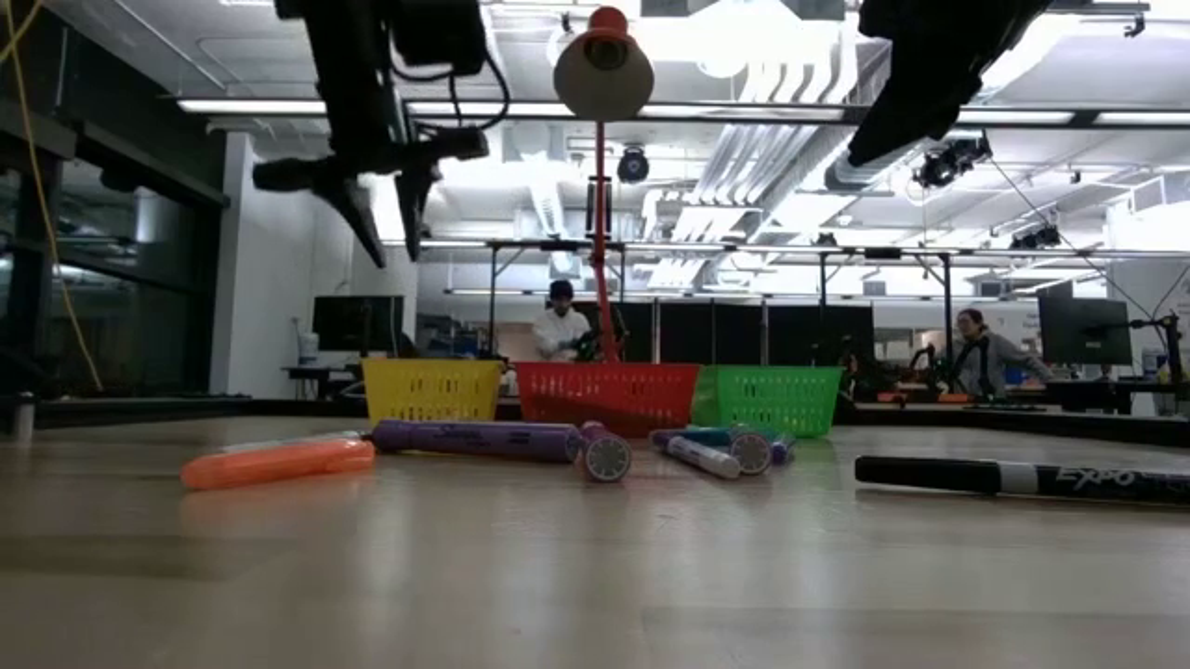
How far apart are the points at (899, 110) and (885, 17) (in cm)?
8.5
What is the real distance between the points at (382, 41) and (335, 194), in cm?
12.4
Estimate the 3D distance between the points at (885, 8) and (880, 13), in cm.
1.1
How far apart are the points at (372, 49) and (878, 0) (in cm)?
38.9
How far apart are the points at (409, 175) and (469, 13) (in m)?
0.140
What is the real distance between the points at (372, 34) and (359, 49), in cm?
1.8
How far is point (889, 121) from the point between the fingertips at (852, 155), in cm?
4.0
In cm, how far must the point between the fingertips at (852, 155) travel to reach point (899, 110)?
4.8
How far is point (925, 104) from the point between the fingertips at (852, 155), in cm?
6.3
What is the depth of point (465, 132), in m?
0.462
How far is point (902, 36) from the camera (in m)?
0.492
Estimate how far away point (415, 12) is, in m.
0.468
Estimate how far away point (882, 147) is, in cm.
49.8
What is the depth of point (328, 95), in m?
0.464
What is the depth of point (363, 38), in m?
0.458
